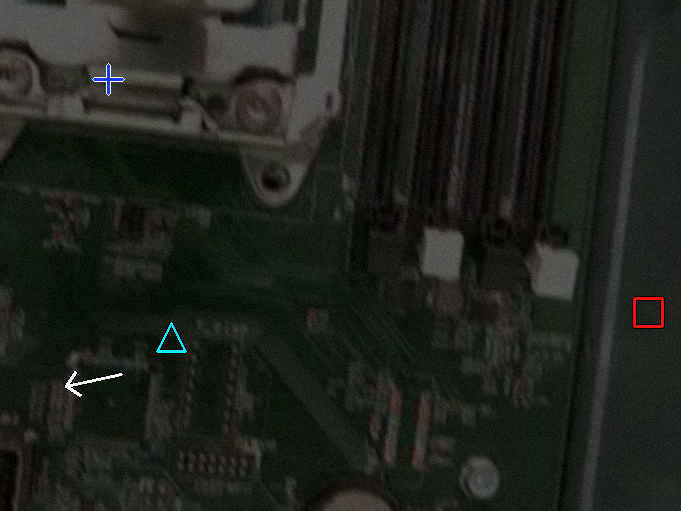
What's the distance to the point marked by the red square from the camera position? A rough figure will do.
Approx. 16 cm.
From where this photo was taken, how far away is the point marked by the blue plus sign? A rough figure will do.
Approx. 16 cm.
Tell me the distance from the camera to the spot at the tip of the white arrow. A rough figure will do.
Approx. 16 cm.
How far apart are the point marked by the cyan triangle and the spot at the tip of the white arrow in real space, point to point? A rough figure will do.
Approx. 2 cm.
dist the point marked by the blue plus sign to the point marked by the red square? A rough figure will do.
Approx. 10 cm.
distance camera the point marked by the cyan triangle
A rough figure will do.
Approx. 17 cm.
